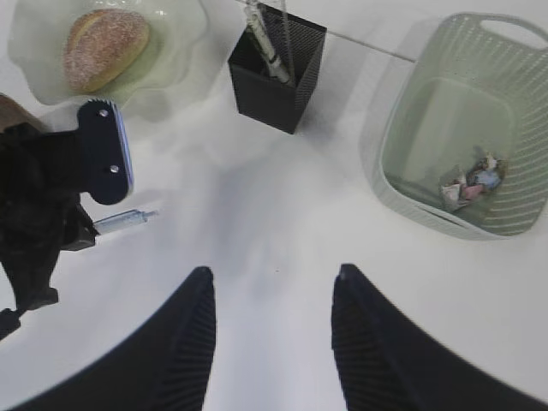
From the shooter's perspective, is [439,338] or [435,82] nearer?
[439,338]

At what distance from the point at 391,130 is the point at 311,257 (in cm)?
15.7

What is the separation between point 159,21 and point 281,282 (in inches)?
13.94

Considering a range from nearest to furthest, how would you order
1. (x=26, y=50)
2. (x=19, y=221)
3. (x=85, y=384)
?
(x=85, y=384), (x=19, y=221), (x=26, y=50)

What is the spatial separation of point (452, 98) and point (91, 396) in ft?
1.675

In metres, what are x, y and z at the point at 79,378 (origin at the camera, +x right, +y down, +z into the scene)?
(-0.032, 0.031, 0.069)

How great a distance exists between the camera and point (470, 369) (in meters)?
0.071

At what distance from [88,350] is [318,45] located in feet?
1.244

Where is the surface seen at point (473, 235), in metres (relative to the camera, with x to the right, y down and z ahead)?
(0.178, 0.042, 0.382)

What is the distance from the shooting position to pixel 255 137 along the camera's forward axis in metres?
0.489

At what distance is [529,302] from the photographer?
43.3 centimetres

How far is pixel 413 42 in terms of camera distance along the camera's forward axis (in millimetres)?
519

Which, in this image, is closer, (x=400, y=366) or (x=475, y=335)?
(x=400, y=366)

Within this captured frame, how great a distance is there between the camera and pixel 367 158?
47.9 cm

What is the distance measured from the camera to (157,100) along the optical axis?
0.504m

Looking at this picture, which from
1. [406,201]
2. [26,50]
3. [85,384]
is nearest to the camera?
[85,384]

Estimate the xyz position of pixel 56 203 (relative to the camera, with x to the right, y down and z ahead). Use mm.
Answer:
(-133, 9, 256)

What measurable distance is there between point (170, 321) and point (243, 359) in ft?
1.203

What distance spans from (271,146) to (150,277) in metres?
0.196

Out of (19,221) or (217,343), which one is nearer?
(19,221)

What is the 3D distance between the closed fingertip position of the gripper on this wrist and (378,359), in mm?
48

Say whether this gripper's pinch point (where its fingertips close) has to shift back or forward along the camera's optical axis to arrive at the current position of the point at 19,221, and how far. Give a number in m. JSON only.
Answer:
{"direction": "forward", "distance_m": 0.123}

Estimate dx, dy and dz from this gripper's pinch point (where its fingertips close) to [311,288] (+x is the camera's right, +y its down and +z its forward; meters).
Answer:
(0.038, 0.079, 0.320)

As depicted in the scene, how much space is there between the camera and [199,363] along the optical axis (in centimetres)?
9.9

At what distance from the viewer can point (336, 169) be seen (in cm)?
47.6

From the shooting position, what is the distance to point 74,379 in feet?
0.226

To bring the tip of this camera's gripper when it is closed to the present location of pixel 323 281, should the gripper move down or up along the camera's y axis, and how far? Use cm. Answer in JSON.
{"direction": "down", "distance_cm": 7.2}
